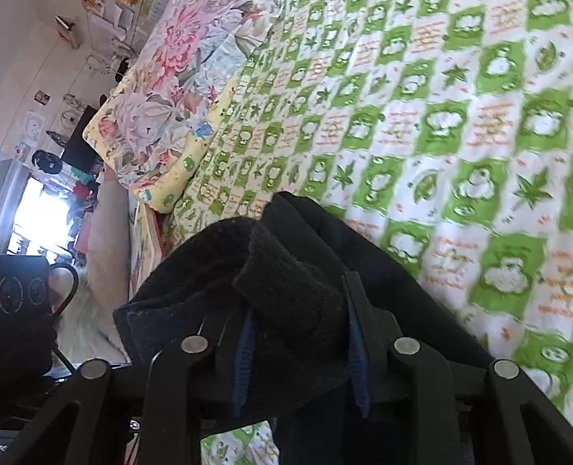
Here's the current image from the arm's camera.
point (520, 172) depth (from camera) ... 16 cm.
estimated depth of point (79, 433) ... 5 cm.
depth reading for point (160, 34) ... 54 cm.
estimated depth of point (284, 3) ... 47 cm.
